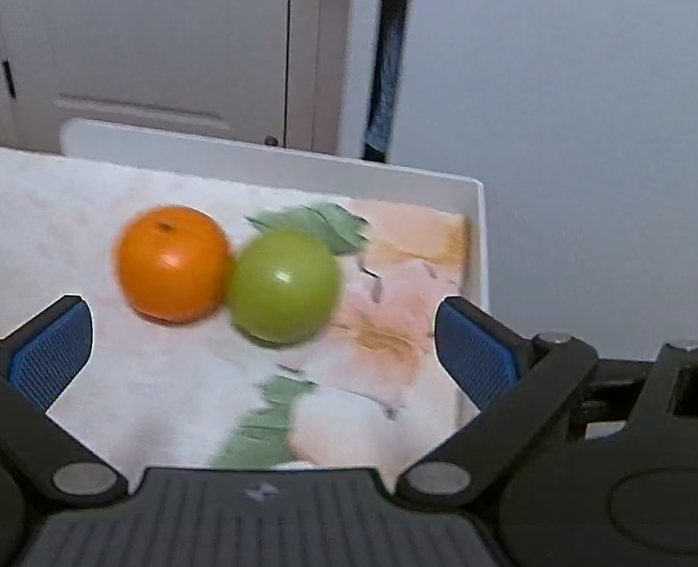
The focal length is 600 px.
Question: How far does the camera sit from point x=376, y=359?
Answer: about 30.0 cm

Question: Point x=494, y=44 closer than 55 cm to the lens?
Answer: yes

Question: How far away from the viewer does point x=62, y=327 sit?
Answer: about 11.1 cm

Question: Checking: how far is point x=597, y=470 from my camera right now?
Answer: about 6.3 cm

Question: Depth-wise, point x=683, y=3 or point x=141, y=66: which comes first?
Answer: point x=683, y=3

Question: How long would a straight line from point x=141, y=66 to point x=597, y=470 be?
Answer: about 141.0 cm

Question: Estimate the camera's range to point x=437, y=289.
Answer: about 33.2 cm

